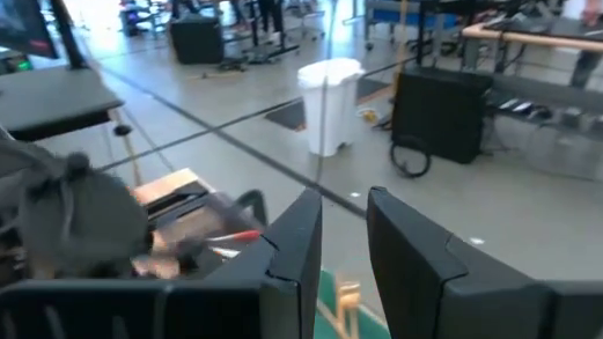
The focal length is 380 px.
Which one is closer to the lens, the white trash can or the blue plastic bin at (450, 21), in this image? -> white trash can
